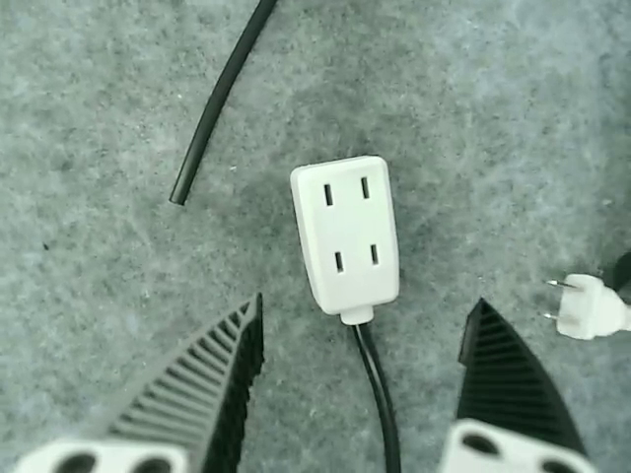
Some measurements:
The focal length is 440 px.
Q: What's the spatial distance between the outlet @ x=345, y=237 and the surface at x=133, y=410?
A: 8 cm.
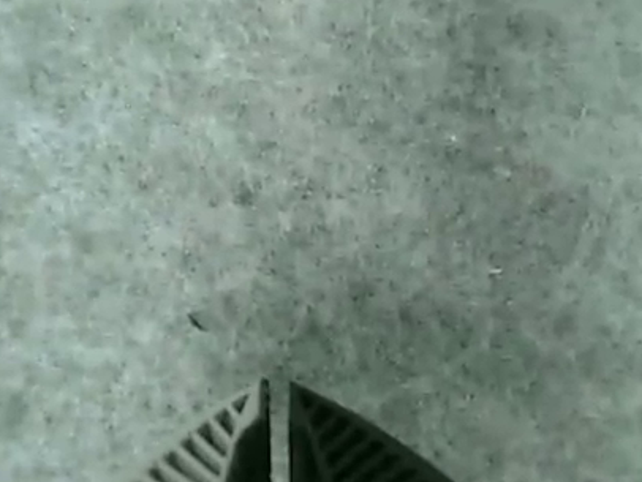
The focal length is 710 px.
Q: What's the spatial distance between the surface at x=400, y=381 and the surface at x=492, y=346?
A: 2 cm.
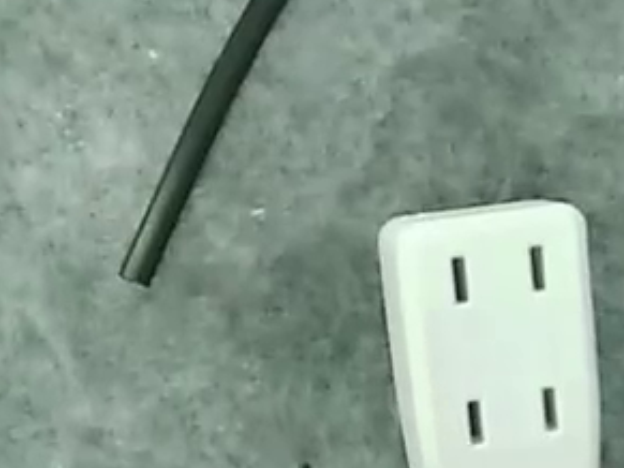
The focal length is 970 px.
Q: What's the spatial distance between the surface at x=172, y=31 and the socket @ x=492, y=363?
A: 8 cm.
